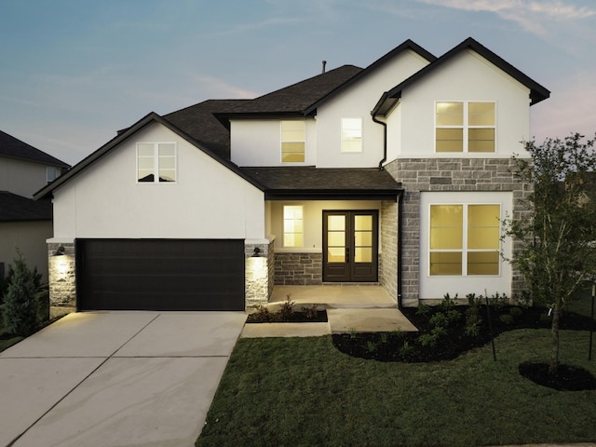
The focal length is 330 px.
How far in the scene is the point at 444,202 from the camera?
30.0ft

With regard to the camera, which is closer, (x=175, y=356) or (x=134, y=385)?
(x=134, y=385)

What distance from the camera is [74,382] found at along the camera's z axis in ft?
17.6

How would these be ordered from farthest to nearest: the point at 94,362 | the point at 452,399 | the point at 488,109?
the point at 488,109 → the point at 94,362 → the point at 452,399

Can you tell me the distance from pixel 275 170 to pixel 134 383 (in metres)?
7.32

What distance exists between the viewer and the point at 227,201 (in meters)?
9.08

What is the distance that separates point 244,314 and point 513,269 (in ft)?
24.5

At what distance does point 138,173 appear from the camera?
29.7 feet

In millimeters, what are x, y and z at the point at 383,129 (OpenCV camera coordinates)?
(2781, -3055, 10852)

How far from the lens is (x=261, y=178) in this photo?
1025cm

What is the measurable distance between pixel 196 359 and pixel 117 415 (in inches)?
71.5

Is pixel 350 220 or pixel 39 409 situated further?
pixel 350 220

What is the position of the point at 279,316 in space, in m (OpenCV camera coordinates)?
(-0.46, 2.35, 8.42)

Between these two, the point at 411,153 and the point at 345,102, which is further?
the point at 345,102

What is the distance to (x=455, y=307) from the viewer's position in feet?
29.1

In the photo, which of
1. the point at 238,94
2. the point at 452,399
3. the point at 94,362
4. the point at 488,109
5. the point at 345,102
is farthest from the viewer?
the point at 238,94

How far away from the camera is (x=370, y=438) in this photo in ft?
12.4

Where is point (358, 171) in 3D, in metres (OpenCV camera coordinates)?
(1.94, -1.65, 10.59)

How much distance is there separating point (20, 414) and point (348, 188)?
7.70 metres

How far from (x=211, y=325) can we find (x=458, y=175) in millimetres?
7566

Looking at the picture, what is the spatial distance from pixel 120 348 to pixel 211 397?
3.01m

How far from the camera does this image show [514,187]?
9.07 metres

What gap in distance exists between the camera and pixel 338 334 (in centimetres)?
723
